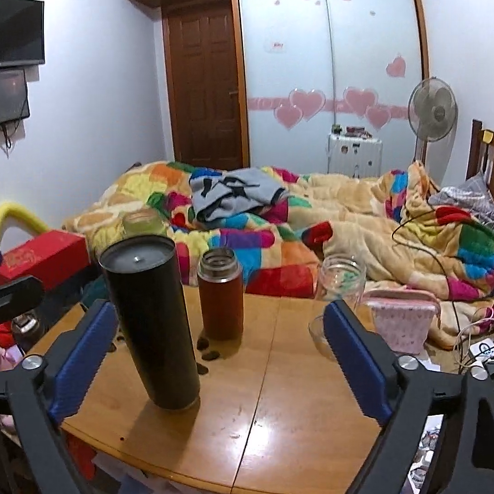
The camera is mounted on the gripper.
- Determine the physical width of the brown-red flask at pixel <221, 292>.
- 5.8 centimeters
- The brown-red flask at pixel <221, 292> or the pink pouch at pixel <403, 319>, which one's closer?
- the brown-red flask
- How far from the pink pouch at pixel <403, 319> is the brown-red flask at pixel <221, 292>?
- 41.3 centimeters
